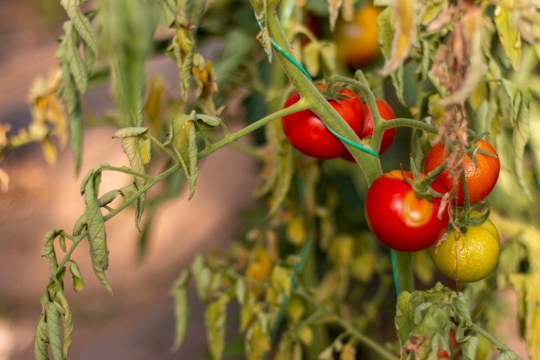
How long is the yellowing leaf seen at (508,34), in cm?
about 5.3 centimetres
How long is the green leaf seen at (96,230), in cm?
about 9.0 centimetres
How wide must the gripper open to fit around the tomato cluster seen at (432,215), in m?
about 0.098 metres
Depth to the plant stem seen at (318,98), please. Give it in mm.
about 687 millimetres
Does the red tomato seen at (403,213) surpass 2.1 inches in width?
yes
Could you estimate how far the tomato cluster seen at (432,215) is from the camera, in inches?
about 26.6 inches
